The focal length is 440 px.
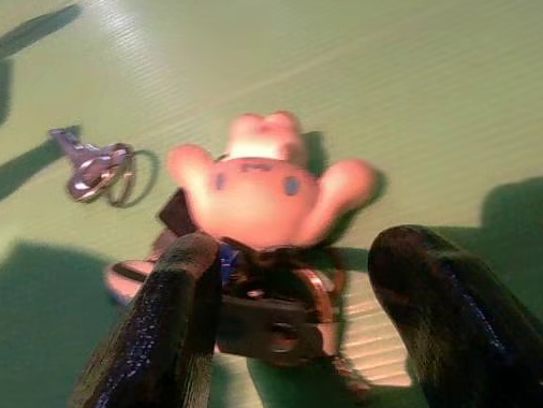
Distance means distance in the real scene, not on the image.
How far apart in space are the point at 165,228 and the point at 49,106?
106 millimetres

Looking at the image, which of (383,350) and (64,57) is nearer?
(383,350)

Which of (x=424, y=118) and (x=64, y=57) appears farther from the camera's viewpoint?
(x=64, y=57)

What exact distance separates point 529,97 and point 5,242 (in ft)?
0.65

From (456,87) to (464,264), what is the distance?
0.217 feet

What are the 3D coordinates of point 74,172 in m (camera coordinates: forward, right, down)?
(0.173, -0.078, -0.013)

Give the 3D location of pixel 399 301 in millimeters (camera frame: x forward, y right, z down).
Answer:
(95, 28, 21)

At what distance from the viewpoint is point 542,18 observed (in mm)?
121

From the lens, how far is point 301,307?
10.8 cm

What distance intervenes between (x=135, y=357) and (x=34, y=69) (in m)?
0.21

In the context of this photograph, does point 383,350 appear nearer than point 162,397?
No

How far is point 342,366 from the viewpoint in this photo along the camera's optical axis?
107 mm

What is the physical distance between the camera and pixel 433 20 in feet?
0.45

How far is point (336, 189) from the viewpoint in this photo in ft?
0.37

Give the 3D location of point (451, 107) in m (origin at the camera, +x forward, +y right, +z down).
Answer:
(0.122, 0.050, -0.027)

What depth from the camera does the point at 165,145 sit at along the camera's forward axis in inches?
6.36

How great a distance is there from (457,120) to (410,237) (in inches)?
1.77

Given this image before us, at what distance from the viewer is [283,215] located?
0.359 feet

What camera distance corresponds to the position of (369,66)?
0.14 m

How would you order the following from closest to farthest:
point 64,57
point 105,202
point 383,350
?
point 383,350 < point 105,202 < point 64,57

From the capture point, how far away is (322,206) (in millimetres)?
112

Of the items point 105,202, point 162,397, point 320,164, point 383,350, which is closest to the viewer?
point 162,397

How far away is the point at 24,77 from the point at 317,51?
0.16 metres
